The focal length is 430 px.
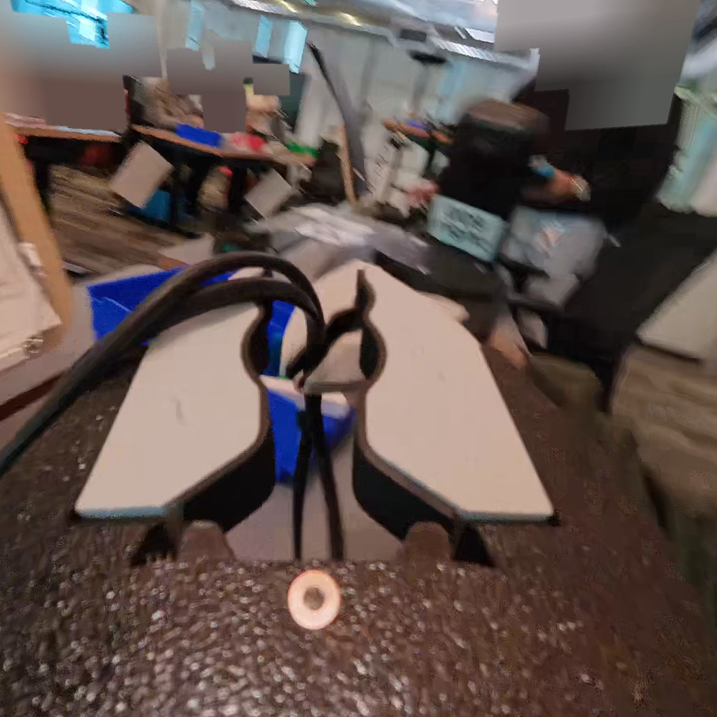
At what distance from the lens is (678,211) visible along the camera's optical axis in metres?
1.201

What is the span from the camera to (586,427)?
31.4 cm

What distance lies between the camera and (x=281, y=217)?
1.424m

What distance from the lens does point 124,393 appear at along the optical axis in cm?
7.8

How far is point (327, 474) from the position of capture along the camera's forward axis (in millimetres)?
339

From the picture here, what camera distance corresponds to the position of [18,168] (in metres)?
0.324

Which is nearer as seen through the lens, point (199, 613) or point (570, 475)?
point (199, 613)

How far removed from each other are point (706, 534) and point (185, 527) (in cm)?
38.0

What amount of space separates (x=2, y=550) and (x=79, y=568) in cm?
1.1

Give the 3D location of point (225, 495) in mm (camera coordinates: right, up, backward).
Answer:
(-22, -20, -68)

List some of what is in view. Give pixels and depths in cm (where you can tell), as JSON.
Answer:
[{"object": "cable", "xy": [193, 292]}, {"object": "person", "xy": [608, 182], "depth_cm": 126.9}]

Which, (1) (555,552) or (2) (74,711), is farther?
(1) (555,552)

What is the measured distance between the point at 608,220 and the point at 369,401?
1551 mm

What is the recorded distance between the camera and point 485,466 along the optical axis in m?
0.073

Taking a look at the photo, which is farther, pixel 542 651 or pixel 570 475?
pixel 570 475

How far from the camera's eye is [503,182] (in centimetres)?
21.6

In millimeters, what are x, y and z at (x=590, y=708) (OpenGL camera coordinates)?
(22, -33, -49)
